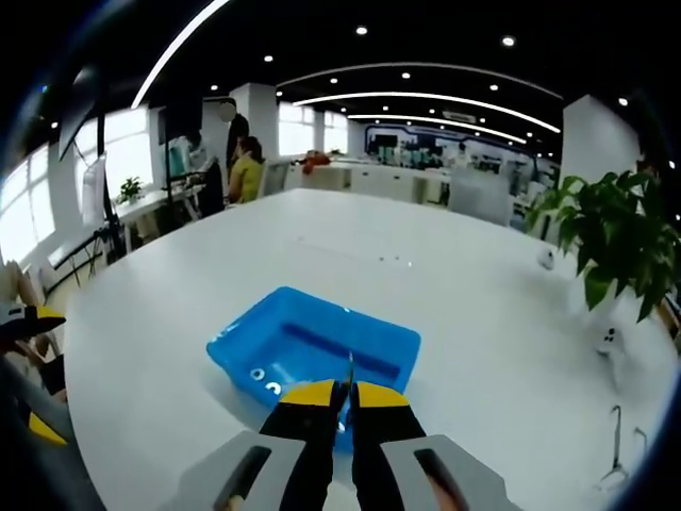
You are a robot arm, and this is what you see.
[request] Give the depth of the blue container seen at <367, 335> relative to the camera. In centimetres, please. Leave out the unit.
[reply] 22.2
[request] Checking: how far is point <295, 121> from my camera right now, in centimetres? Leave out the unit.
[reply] 430.8
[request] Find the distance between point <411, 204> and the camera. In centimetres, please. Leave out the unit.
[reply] 87.0
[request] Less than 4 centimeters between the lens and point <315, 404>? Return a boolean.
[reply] false
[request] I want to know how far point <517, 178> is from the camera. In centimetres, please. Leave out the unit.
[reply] 210.3
